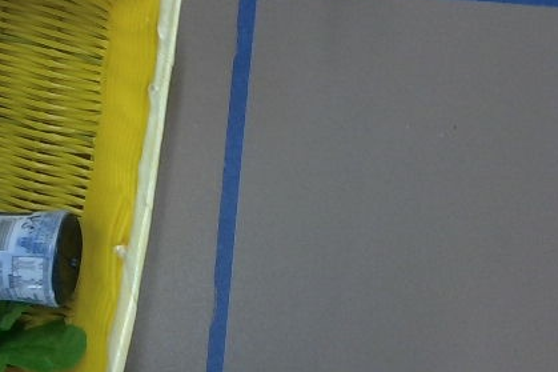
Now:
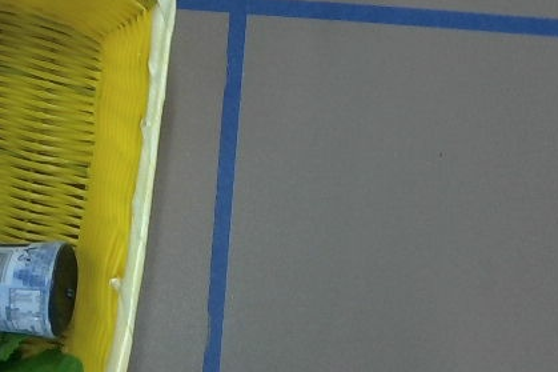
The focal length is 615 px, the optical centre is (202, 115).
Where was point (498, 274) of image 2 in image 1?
[510, 252]
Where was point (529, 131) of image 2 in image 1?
[543, 107]
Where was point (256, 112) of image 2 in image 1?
[265, 84]
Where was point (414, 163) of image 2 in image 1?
[426, 138]
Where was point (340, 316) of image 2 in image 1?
[347, 293]
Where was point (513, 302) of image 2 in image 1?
[524, 281]
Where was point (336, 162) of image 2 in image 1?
[346, 136]
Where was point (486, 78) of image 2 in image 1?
[500, 52]
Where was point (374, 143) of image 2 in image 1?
[385, 117]
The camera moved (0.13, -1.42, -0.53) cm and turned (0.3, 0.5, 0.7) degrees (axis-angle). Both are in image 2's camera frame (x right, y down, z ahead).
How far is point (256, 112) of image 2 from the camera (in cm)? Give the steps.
Same point in image 1: (265, 84)
Lens distortion: small
With the camera's turn undone = (265, 84) rotated by (-0.3, -0.5, -0.7) degrees = (259, 87)
Shift in y = 87 - 112 = -25 px
Pixels from centre = 87 - 115 = -28 px
Depth = (focal length * move down - pixels from centre * move ahead) / shift = (615 * (-1.42) - (-28) * (-0.53)) / (-25) = (-873.3 - 14.84) / (-25) = -888.14 / (-25) = 35.5 cm
